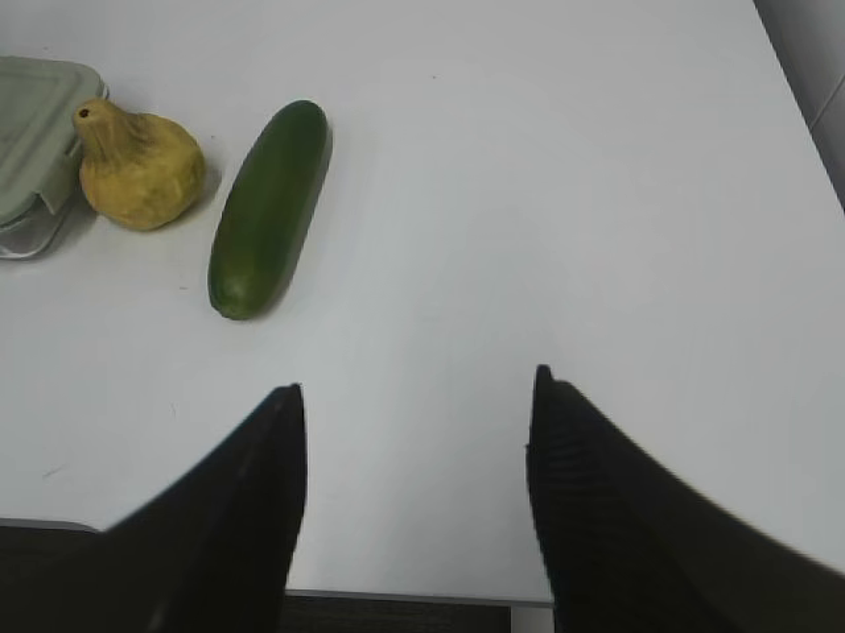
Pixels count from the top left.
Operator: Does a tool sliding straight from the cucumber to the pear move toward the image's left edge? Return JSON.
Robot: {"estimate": "yes"}
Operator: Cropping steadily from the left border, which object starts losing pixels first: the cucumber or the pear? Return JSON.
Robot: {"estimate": "the pear"}
